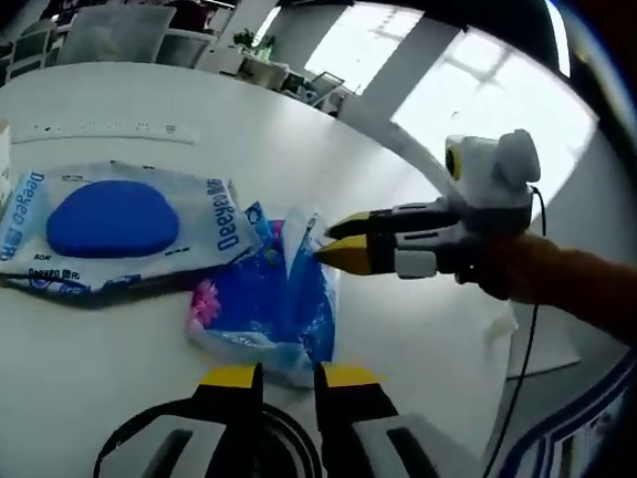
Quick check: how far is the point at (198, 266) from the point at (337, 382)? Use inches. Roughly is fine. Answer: About 5 inches.
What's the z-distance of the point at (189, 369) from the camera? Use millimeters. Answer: Maybe 107 millimeters.
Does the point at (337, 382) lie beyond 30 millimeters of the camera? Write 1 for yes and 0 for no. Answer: 1
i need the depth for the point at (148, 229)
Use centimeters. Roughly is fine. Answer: Estimated at 14 centimeters.
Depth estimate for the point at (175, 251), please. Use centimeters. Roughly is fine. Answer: Close to 15 centimeters.
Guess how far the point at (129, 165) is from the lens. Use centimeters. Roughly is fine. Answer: About 17 centimeters.
